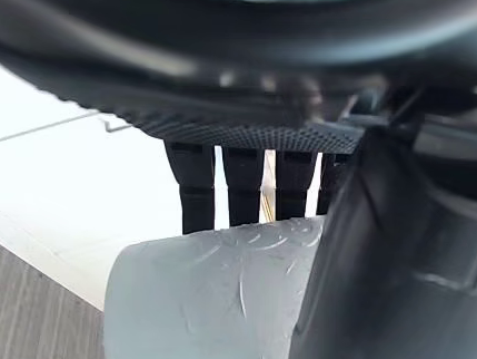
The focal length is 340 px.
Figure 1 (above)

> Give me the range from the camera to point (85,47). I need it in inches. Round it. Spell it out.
Two inches.
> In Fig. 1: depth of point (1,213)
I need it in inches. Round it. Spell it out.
Forty-six inches.
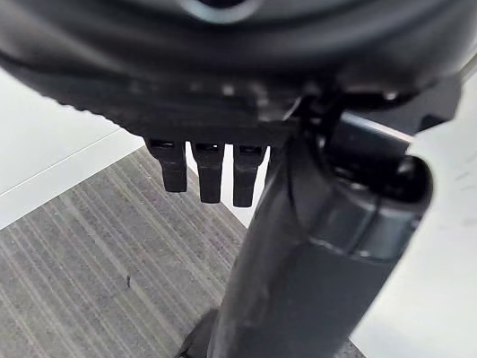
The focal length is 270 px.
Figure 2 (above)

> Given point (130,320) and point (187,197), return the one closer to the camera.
Point (130,320).
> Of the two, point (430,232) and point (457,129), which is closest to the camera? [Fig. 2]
Point (457,129).
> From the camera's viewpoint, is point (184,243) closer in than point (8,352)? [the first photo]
Yes.
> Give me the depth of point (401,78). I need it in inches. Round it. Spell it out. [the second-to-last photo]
Two inches.
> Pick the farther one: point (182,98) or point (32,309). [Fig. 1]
Point (32,309).
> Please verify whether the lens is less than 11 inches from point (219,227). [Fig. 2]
No.
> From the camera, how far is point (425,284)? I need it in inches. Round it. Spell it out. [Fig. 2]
Eleven inches.
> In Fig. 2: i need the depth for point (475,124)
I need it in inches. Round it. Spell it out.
Six inches.
